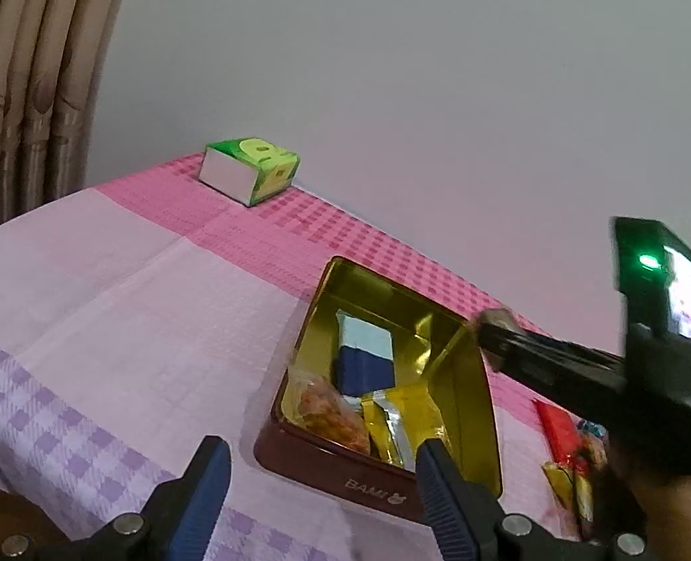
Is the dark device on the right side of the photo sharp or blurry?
It's blurry.

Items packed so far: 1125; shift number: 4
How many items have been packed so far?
1125 items

Depth of the point at (371,258) from the viewer?
57.9 cm

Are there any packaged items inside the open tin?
Yes, there are.

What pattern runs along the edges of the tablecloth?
The edges have a checked gingham pattern.

